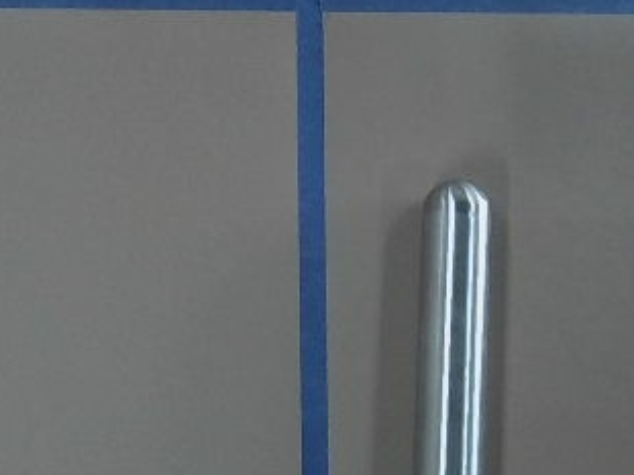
camera depth of the spot at (480,386): 34 cm
the spot at (606,298) / the spot at (98,247) distance: 19 cm
the spot at (563,294) distance from lens: 35 cm
measured depth of the spot at (119,243): 33 cm
the spot at (131,82) depth value: 33 cm
